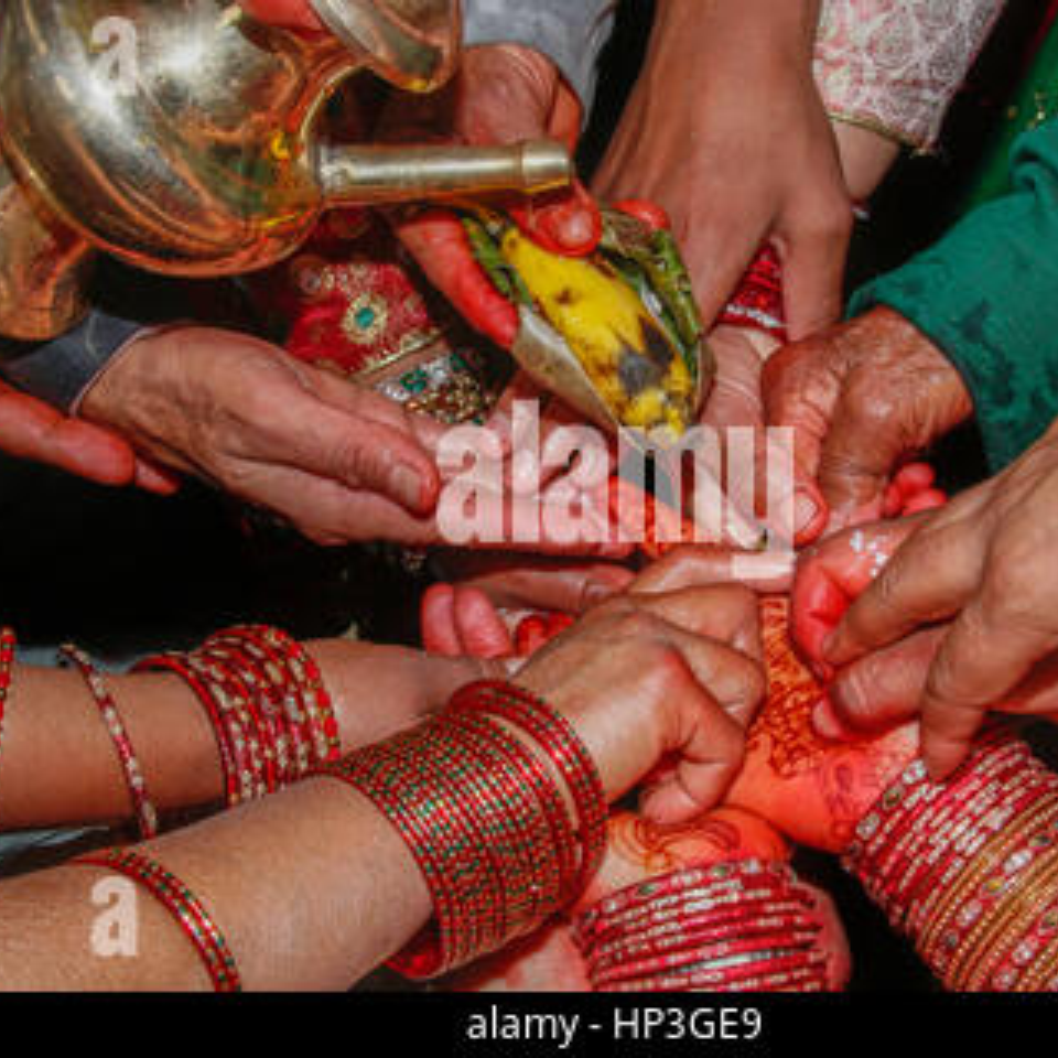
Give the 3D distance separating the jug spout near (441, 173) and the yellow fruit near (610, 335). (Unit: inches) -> 3.1 inches
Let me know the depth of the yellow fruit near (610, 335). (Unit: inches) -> 23.2 inches
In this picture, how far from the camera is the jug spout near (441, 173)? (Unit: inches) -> 21.6 inches
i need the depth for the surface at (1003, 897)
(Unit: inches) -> 21.9 inches
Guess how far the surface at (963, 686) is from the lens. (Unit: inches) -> 21.3 inches
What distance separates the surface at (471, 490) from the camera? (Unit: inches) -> 25.6 inches
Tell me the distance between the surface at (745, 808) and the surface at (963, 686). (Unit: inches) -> 4.3 inches
